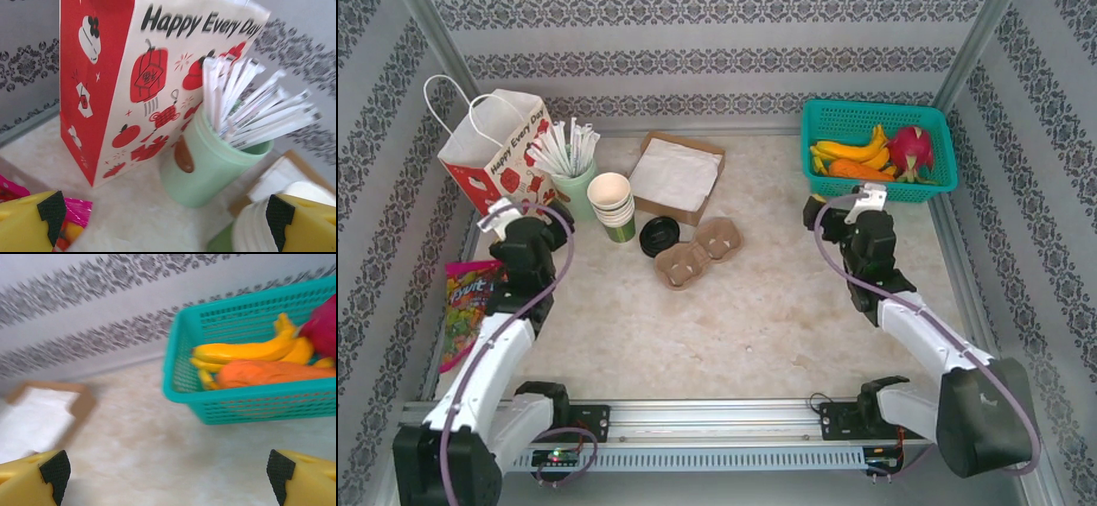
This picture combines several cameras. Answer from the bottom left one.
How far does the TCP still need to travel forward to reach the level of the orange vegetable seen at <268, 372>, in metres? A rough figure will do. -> 0.17
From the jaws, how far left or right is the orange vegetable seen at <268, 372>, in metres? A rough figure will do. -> right: 0.13
